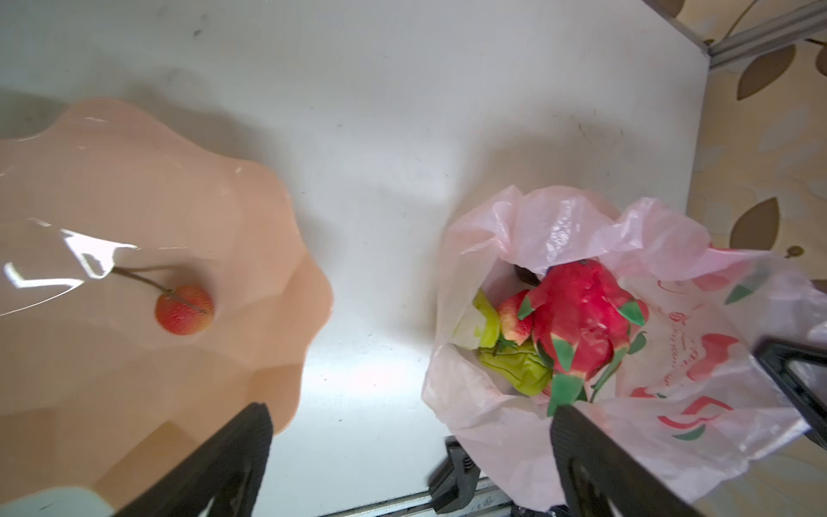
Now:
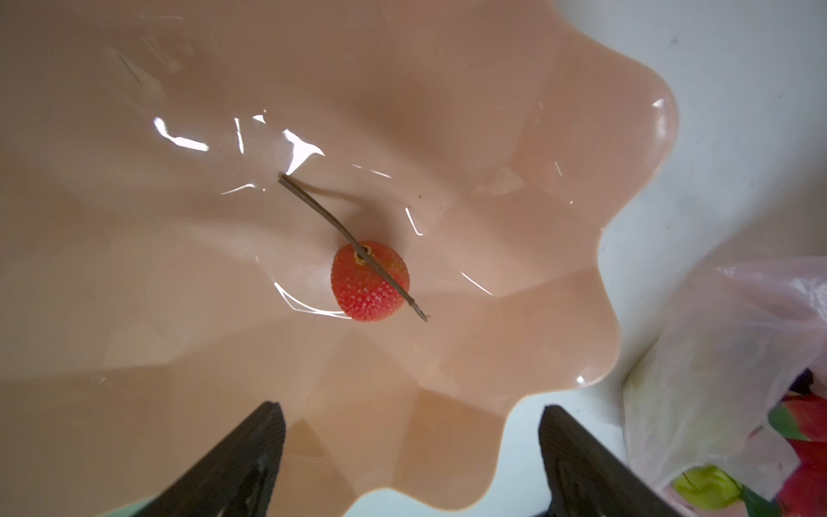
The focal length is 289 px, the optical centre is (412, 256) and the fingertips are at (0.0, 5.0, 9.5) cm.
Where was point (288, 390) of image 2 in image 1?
[152, 403]
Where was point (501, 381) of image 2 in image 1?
[294, 343]
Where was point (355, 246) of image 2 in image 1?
[165, 292]
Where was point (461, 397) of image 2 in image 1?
[276, 364]
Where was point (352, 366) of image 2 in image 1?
[197, 371]
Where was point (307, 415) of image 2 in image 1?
[171, 416]
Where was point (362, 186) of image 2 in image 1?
[170, 258]
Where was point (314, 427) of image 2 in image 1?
[177, 422]
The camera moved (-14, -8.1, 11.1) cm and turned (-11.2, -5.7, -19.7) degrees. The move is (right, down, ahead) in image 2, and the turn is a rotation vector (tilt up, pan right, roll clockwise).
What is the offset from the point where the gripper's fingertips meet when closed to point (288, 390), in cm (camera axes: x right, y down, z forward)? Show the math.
Match in image 1: (152, 403)
Lens distortion: small
Corrected for the turn = (152, 403) rotated by (11.2, 5.7, 19.7) degrees = (189, 253)
Parallax in y = 253 - 390 = -137 px
Pixels from centre = 253 - 256 = -3 px
Depth = (focal length * move down - pixels from centre * move ahead) / parallax = (289 * (-8.1) - (-3) * 11.1) / (-137) = (-2340.9 - (-33.3)) / (-137) = -2307.6 / (-137) = 16.8 cm
Right of the camera: about -7.2 cm
Down from the camera: about 7.3 cm
Offset = (right, down, depth) - fingertips = (-7.2, 7.3, 16.8) - (0.0, 5.0, 9.5) = (-7.2, 2.3, 7.3) cm
Between the fingers? no
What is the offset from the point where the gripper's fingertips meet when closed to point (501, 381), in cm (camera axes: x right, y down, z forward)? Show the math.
Match in image 1: (294, 343)
Lens distortion: small
Corrected for the turn = (294, 343) rotated by (11.2, 5.7, 19.7) degrees = (317, 246)
Parallax in x = 317 - 501 = -184 px
Pixels from centre = 317 - 412 = -95 px
Depth = (focal length * move right - pixels from centre * move ahead) / parallax = (289 * (-14) - (-95) * 11.1) / (-184) = (-4046 - (-1054.5)) / (-184) = -2991.5 / (-184) = 16.3 cm
Right of the camera: about 5.0 cm
Down from the camera: about 6.6 cm
Offset = (right, down, depth) - fingertips = (5.0, 6.6, 16.3) - (0.0, 5.0, 9.5) = (5.0, 1.6, 6.8) cm
Between the fingers? no
